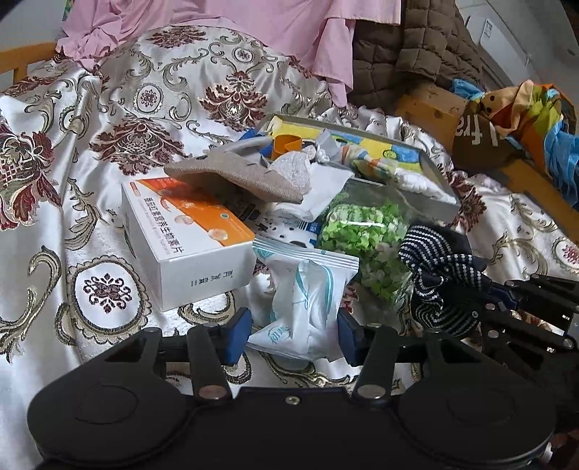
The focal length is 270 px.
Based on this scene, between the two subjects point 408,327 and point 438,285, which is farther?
point 408,327

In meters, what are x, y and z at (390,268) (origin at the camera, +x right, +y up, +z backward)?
(0.095, -0.019, -0.250)

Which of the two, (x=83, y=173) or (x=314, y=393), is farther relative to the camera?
(x=83, y=173)

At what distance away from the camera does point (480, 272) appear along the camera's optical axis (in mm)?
161

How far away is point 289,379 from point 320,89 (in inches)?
29.15

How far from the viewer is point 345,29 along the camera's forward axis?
644 millimetres

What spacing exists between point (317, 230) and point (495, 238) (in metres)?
0.304

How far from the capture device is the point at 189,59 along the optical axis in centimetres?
48.0

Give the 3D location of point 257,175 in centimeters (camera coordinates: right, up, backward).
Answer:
(-2.7, 5.5, -19.9)

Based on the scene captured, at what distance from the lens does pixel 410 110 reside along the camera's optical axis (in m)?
0.702

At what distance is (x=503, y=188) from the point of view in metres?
0.443

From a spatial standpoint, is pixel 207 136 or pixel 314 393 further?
pixel 207 136

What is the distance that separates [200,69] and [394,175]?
1.607 ft

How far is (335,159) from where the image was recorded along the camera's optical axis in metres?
0.368

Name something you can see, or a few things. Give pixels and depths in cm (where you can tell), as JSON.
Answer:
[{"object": "white pouch", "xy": [308, 296], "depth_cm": 14.7}, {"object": "tan cloth", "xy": [238, 177], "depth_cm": 19.0}, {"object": "shallow tray", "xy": [439, 188]}]

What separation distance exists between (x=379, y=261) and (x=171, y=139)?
0.357 meters

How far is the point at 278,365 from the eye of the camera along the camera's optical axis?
16.7 cm

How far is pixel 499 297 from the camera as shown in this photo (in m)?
0.144
